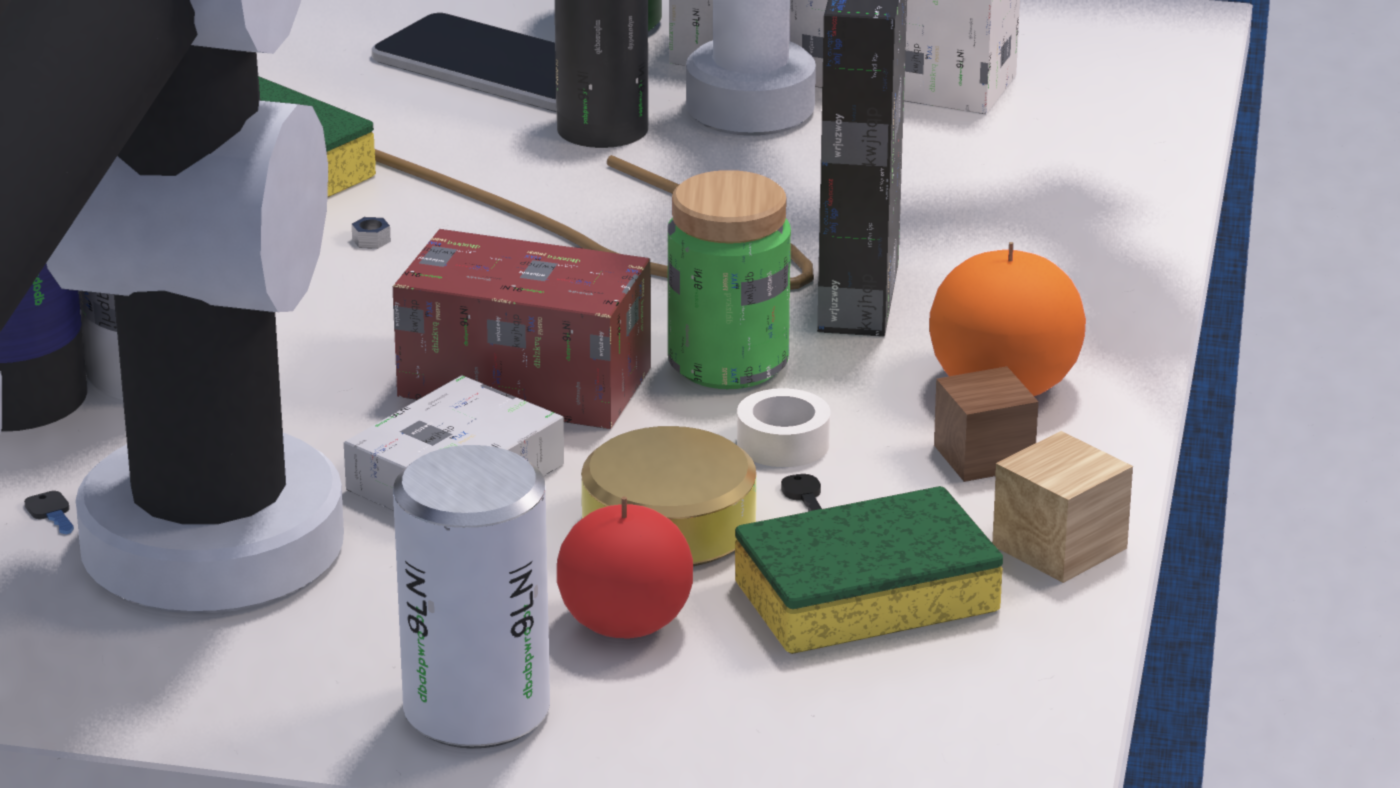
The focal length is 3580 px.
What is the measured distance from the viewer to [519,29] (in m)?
2.285

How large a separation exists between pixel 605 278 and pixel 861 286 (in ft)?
0.500

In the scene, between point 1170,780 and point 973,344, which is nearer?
point 973,344

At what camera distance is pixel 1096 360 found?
1903 millimetres

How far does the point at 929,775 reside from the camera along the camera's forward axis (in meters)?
1.571

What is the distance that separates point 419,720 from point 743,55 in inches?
26.15

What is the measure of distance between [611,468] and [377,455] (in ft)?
0.387

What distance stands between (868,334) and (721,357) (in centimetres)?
10.4

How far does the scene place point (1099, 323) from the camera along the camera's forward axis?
1.939 meters

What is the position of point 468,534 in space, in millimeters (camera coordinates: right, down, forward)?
(-99, 60, 1529)

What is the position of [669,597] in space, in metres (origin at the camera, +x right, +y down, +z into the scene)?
(-0.014, 0.093, 1.642)

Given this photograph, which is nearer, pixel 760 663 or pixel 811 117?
pixel 760 663

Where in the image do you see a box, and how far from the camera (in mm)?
(860, 163), 1876 mm

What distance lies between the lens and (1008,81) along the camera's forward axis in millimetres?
2208

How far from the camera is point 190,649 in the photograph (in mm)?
1658

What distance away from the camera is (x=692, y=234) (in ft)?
6.017

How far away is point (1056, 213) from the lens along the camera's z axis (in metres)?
2.056

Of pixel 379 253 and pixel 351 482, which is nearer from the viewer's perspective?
pixel 351 482
